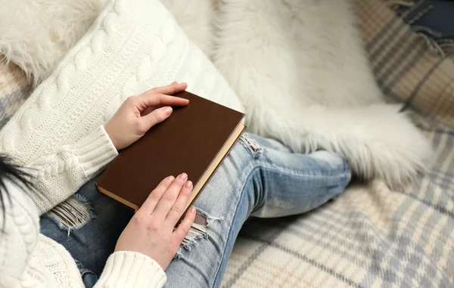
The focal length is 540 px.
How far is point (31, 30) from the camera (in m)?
0.93
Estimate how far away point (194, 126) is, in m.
0.87
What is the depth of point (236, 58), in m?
1.13
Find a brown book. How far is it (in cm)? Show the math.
Location: (175, 150)
Endpoints: (104, 193), (240, 113)
Apparent span = √((240 - 104)² + (193 - 113)²) = 158 px
Real span ≈ 25.0 cm
Distance from the camera = focal length · real span / apparent span = 540 · 25.0 / 158 = 85.4 cm
